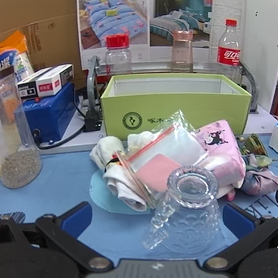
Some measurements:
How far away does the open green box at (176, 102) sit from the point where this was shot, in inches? 13.5 inches
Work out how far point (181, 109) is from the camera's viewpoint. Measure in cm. 35.0 centimeters
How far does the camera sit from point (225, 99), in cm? 33.6 centimeters
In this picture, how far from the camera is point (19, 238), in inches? 2.6 inches
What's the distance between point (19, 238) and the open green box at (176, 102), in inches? 12.5 inches
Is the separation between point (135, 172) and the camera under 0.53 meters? Yes
